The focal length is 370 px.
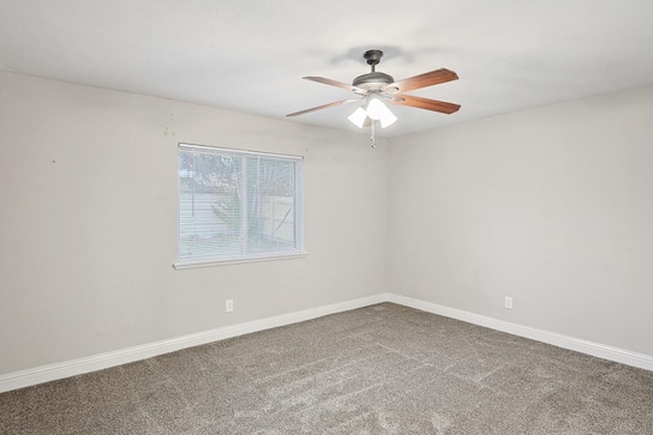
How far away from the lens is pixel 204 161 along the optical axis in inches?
149

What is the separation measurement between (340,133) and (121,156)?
256cm

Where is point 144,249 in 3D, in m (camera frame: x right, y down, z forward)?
(-1.64, 0.29, 3.37)

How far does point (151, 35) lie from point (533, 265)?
3892mm

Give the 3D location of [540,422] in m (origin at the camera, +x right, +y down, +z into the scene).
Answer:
(1.34, 1.28, 2.34)

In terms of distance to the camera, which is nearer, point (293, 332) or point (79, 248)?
point (79, 248)

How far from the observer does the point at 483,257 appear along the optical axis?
4279 mm

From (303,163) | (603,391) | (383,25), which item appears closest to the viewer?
(383,25)

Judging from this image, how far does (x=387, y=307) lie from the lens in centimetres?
498

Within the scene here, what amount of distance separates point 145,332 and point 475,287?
350 centimetres

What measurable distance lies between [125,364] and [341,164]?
10.4ft

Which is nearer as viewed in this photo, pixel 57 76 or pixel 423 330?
pixel 57 76

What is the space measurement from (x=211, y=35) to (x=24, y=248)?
7.13ft

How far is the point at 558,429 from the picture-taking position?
7.45 ft

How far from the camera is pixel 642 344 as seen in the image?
3.14 metres

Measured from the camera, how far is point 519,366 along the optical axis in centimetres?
317

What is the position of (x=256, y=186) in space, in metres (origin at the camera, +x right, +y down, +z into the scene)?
(-0.78, -0.35, 4.16)

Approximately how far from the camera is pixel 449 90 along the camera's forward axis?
3.20 m

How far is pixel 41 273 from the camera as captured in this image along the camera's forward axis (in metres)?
2.90

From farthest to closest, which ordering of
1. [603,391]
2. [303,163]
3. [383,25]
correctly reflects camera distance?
[303,163] > [603,391] > [383,25]

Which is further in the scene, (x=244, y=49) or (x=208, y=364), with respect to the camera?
(x=208, y=364)

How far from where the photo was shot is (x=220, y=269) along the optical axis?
3.83 metres

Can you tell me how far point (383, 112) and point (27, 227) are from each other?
2783mm
